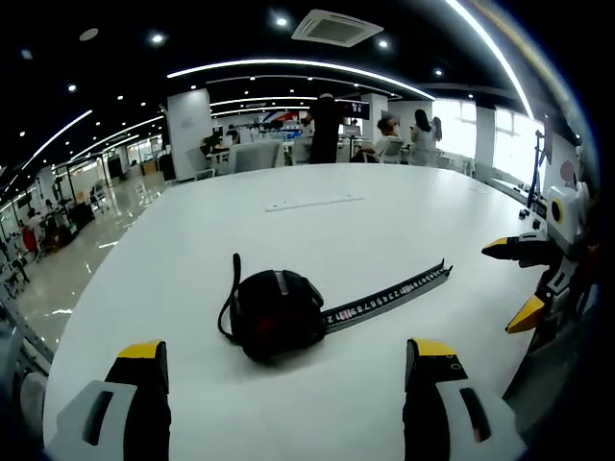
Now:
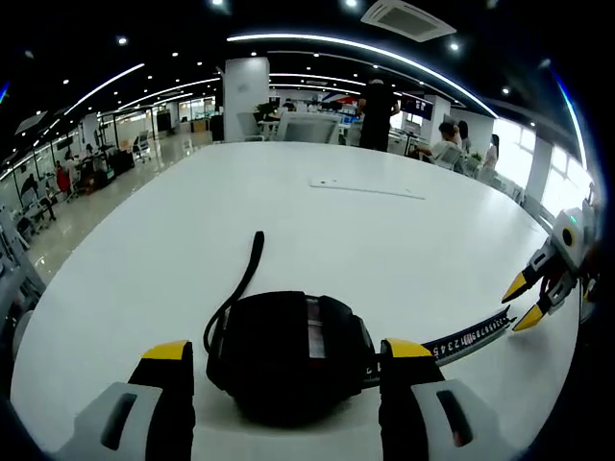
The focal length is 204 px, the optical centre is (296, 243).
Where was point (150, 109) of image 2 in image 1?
[100, 156]
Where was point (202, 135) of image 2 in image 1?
[153, 177]
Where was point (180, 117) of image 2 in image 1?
[129, 161]
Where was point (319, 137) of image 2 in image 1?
[266, 161]
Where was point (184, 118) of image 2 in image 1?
[134, 161]
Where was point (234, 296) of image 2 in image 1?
[231, 298]
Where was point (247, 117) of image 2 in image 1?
[195, 152]
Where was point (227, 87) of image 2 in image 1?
[171, 124]
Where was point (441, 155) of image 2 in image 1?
[384, 150]
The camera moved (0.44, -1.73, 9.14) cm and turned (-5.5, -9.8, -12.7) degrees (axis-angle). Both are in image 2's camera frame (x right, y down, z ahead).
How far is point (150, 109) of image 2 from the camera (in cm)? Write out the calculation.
Match in image 1: (100, 156)
Lens distortion: too large to triangulate
Estimated depth ≈ 368.8 cm
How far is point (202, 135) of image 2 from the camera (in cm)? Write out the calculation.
Match in image 1: (153, 177)
Lens distortion: too large to triangulate
Estimated depth ≈ 487.3 cm
